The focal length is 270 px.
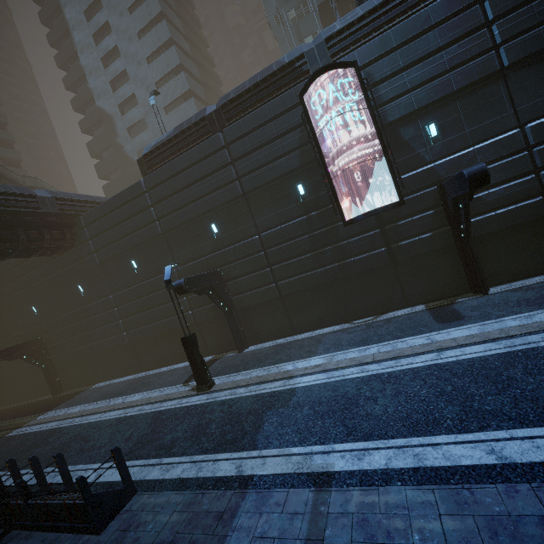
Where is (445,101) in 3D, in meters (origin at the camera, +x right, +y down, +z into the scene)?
(7.34, -7.20, 11.48)

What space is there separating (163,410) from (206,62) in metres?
46.6

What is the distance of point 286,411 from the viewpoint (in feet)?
25.9

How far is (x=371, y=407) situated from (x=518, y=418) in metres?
2.76

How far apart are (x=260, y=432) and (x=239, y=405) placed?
2153 mm

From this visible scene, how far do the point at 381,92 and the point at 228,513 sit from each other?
50.4 ft

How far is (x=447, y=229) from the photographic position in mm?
11945

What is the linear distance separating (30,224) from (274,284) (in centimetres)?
1551

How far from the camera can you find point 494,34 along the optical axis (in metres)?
10.6

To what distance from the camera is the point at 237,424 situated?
320 inches

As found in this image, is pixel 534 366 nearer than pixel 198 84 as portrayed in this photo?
Yes

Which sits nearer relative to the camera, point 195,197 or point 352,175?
point 352,175

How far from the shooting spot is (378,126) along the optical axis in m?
11.9

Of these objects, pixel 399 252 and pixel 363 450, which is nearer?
pixel 363 450

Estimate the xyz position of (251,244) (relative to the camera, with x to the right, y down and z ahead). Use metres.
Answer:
(-1.16, -1.54, 15.12)

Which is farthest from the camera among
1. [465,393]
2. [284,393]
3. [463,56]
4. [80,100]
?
[80,100]

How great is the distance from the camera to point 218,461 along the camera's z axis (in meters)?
6.76

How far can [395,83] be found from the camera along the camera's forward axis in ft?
38.7

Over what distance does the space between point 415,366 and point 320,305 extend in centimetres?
696

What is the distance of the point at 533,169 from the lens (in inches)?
422

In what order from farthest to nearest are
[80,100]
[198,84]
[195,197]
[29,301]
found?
[80,100] → [198,84] → [29,301] → [195,197]

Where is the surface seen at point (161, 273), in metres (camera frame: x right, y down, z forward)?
(-7.27, 0.08, 17.97)

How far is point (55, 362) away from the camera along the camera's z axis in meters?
22.3
